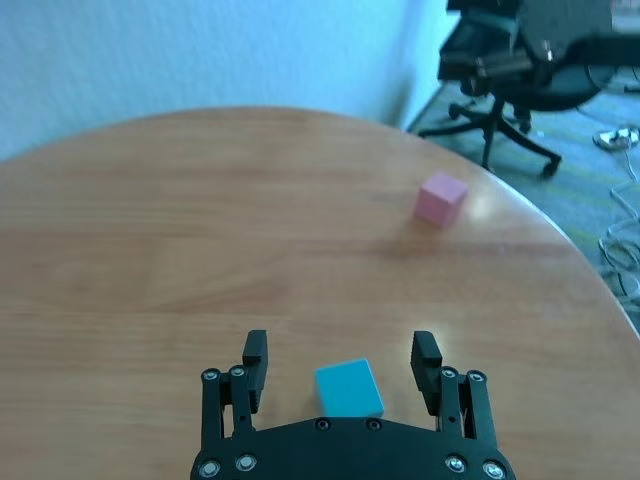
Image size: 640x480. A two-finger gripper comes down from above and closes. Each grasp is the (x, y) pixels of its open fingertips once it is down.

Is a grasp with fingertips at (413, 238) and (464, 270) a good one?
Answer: No

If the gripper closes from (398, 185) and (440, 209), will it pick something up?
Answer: No

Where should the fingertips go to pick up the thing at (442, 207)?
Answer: [[414, 194], [466, 221]]

